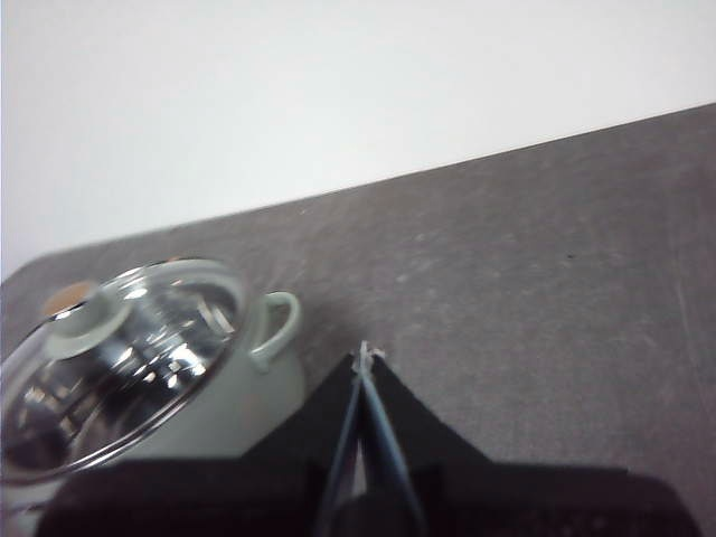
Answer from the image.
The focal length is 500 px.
Which edge of the image, right or left, is the lid closer to than the gripper is?
left

If each half of the frame held a separate inventory, which half's inventory, left or right, would be missing the lid?
right

If you counted objects on each side of the photo's vertical midline, which side's count, right or left, would leave out the pot at pixel column 162, row 364?
right

If a curtain were drawn across the photo starting from the right edge, would the pot at pixel column 162, row 364 be hidden before the centre is?
no

